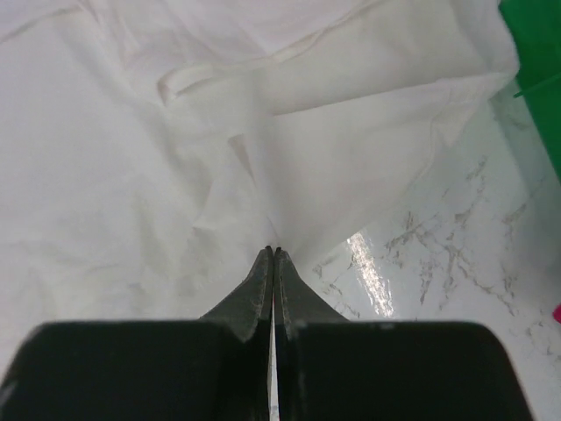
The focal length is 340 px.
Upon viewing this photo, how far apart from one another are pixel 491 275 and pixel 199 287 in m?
0.172

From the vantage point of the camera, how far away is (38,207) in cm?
21.2

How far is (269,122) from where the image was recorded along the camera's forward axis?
0.201 metres

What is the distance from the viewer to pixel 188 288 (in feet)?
0.681

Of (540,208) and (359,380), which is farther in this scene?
(540,208)

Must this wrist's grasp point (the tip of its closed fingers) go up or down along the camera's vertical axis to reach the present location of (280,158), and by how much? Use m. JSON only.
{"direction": "up", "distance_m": 0.052}

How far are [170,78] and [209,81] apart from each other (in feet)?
0.078

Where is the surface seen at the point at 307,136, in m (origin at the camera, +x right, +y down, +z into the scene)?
(0.017, -0.044, 0.199)

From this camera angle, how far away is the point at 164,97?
0.205m

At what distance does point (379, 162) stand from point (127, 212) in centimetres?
15.3

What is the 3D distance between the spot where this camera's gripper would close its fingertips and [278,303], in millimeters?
58

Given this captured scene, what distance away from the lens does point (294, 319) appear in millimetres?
77

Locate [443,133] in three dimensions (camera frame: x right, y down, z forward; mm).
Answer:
(93, -44, 191)

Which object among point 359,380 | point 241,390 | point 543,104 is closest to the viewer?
point 359,380

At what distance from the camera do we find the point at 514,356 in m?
0.199

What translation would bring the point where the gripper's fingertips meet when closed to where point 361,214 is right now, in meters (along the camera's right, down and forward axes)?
(0.050, -0.019, 0.049)

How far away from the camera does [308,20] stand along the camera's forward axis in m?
0.198

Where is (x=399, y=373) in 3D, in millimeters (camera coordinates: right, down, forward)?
(11, 15, 30)

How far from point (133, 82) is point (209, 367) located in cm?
21.3

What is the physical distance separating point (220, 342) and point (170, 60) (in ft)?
0.679

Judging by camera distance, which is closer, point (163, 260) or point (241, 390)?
point (241, 390)

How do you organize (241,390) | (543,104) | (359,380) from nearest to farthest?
1. (359,380)
2. (241,390)
3. (543,104)

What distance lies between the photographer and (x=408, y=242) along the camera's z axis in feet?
0.655

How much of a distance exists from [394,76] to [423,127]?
0.035 metres

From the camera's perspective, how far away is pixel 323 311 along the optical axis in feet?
0.273

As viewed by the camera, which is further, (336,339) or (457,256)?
(457,256)

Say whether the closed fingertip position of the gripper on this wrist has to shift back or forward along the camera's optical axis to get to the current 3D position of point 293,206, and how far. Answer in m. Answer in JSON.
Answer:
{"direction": "forward", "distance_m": 0.050}
